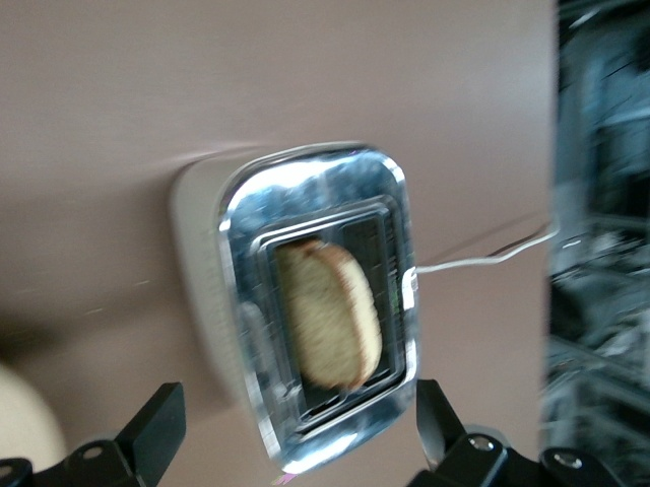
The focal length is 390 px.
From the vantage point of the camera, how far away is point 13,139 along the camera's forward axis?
1.042ft

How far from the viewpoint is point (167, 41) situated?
360mm

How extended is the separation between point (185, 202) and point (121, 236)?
0.292ft

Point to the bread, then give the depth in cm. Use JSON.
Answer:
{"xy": [330, 315], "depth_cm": 25.8}

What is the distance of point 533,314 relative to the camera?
0.744 meters

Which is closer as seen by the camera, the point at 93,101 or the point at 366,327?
the point at 366,327

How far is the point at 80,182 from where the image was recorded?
1.133 ft

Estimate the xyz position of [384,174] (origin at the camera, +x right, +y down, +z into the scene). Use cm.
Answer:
(4.2, -5.2, 28.8)

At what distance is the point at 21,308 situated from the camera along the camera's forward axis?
340 mm

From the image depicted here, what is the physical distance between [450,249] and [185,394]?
16.32 inches

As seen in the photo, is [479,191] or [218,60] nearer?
[218,60]

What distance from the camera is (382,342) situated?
0.335 metres

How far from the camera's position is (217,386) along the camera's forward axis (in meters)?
0.444

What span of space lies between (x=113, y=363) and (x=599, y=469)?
40.7 cm

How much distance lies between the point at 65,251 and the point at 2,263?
4.5cm

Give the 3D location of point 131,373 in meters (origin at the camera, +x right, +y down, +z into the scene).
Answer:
(-0.199, 0.131, 0.395)

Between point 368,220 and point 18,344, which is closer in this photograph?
point 368,220

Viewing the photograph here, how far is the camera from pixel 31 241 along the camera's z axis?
335 millimetres
